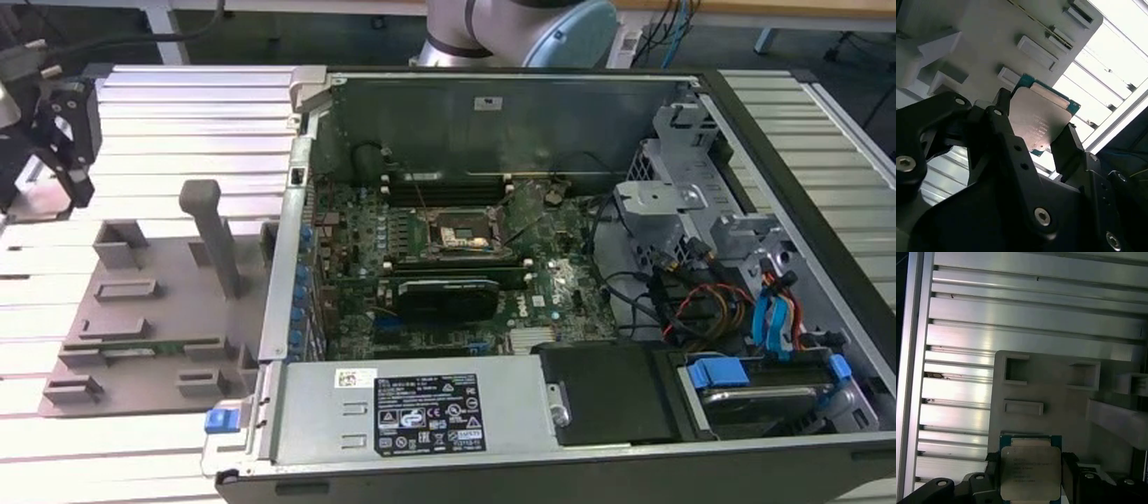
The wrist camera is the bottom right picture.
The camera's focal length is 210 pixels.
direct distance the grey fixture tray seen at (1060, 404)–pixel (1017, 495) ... 18 cm
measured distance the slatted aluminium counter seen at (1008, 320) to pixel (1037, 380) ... 10 cm
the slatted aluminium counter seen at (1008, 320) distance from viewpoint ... 31 cm
